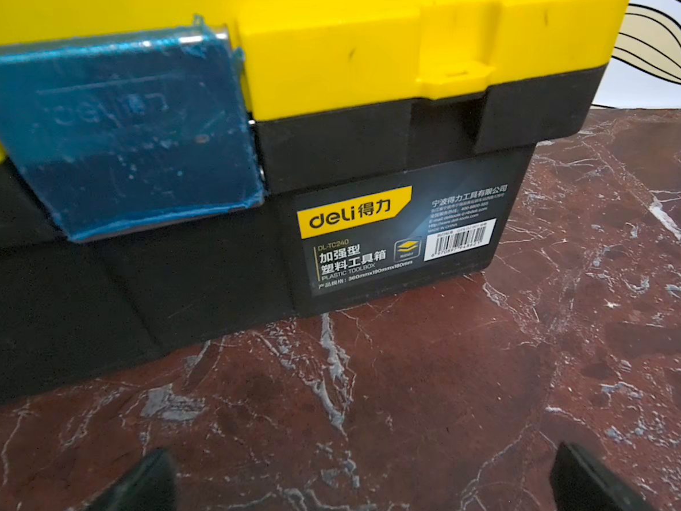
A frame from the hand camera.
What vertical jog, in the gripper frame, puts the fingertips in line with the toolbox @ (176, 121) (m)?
up 0.066 m

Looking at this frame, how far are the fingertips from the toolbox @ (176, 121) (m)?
about 0.102 m

